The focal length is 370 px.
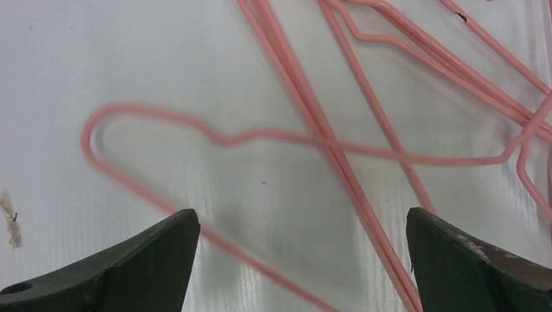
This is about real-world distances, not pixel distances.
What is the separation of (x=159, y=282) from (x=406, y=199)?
0.14 m

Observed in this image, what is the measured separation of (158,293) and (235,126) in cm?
11.5

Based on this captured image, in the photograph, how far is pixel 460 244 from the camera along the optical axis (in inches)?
3.78

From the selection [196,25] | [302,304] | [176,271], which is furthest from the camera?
[196,25]

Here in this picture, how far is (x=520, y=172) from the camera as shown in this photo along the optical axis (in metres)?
0.20

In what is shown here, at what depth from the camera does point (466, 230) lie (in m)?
0.20

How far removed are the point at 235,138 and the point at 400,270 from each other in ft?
0.38

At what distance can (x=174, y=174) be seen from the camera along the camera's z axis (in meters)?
0.20

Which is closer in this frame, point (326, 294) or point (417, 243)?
point (417, 243)

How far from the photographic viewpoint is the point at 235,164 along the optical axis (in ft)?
0.67

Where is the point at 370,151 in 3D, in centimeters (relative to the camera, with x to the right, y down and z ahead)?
(5.4, -0.3, 20.3)

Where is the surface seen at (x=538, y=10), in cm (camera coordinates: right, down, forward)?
(16.0, -8.9, 21.2)

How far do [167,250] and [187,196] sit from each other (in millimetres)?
88

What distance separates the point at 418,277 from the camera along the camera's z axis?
13.0 cm

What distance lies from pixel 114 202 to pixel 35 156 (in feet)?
0.17

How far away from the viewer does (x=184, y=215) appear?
13.6 centimetres

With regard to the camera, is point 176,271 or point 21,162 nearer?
point 176,271

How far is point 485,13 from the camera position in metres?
0.21

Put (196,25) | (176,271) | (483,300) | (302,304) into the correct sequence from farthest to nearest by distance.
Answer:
(196,25) → (302,304) → (176,271) → (483,300)

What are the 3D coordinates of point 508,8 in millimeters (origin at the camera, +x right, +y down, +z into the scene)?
(141, -90, 212)

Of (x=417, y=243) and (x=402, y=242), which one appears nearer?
(x=417, y=243)

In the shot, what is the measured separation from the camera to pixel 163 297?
0.11 m

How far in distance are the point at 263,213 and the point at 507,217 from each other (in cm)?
13.9
